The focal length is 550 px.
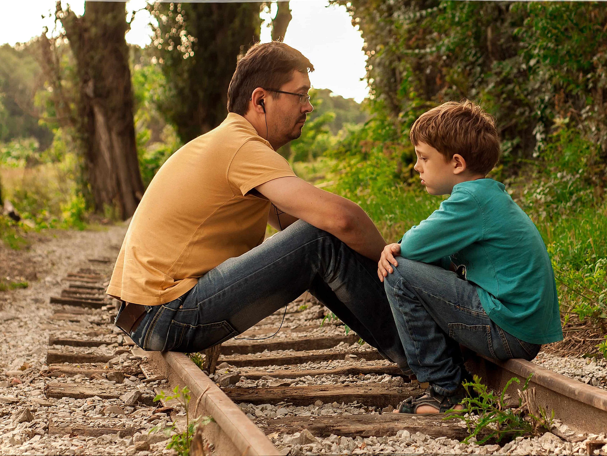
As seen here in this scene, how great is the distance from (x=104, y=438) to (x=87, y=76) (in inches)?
528

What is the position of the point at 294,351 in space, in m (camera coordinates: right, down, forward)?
(-0.06, 0.74, 3.31)

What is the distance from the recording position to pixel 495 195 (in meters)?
2.03

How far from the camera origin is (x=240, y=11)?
17.4 metres

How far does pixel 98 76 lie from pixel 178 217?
12742 mm

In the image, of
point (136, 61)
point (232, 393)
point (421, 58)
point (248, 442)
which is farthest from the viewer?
point (136, 61)

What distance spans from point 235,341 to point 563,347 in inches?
75.6

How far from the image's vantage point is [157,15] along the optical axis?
681 inches

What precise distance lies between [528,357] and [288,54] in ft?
5.40

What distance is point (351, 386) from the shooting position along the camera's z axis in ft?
7.95

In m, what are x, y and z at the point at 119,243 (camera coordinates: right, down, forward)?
(-3.48, 0.29, 10.39)

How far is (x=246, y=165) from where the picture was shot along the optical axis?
223cm

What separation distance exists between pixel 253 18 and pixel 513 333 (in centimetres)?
1747

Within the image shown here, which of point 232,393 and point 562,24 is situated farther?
point 562,24

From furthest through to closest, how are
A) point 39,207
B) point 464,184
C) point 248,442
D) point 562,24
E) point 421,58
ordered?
point 39,207 → point 421,58 → point 562,24 → point 464,184 → point 248,442

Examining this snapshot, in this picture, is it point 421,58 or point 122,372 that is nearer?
point 122,372

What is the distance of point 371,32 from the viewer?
29.3ft

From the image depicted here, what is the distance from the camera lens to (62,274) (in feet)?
21.9

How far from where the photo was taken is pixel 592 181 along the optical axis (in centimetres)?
541

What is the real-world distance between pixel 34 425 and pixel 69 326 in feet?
7.07

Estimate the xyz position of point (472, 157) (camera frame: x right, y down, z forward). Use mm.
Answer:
(647, -268, 2110)

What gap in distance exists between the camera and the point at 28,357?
10.9 ft

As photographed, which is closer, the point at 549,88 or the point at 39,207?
the point at 549,88
